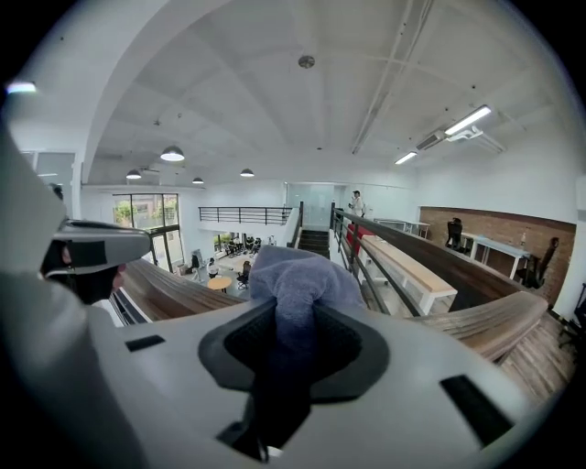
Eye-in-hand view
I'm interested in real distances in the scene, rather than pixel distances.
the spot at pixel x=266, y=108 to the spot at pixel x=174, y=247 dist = 8.0m.
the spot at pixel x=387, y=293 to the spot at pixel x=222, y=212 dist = 8.0m.
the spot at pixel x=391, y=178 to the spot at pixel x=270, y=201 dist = 5.6m.
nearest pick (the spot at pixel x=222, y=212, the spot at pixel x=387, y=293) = The spot at pixel x=387, y=293.
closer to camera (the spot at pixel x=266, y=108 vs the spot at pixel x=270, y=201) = The spot at pixel x=266, y=108.
